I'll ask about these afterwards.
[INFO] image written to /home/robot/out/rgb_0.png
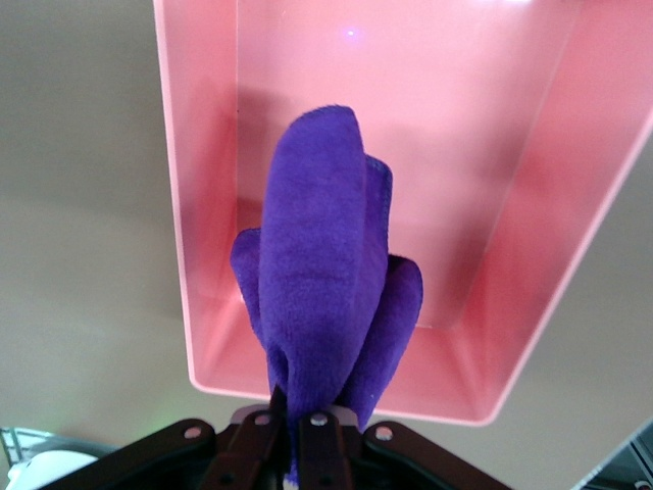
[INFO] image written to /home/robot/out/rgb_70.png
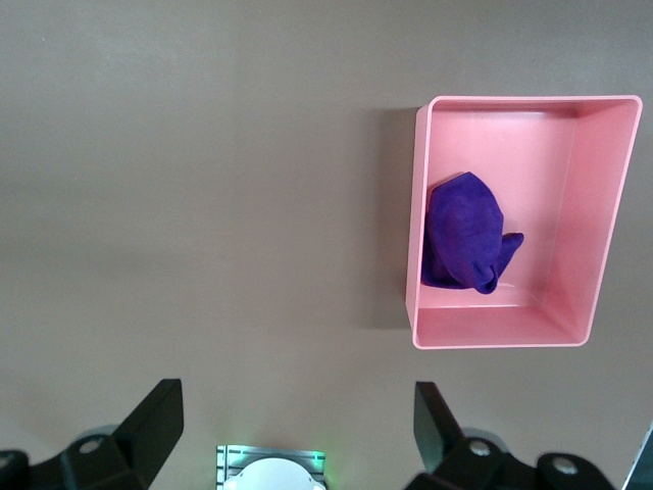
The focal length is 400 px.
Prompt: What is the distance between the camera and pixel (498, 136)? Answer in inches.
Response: 21.3 in

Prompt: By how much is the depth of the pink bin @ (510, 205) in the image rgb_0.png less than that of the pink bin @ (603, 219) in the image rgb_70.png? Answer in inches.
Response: 7.2 in

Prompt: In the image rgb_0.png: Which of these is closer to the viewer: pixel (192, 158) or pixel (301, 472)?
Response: pixel (301, 472)

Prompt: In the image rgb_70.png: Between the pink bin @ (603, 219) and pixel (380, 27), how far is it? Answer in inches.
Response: 14.7 in

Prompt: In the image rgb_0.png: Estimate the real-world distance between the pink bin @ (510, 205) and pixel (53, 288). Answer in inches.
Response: 17.2 in

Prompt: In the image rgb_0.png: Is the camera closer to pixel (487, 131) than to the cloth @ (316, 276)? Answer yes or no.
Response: no

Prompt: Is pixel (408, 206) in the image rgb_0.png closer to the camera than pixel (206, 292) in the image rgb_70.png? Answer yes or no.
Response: yes

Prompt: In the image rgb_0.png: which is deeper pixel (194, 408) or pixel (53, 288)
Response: pixel (194, 408)

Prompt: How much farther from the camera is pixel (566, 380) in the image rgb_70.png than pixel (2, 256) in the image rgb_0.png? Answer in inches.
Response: 11.6 in

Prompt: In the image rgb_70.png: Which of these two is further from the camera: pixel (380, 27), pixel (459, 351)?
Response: pixel (459, 351)

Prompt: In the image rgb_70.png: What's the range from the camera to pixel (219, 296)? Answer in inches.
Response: 24.1 in

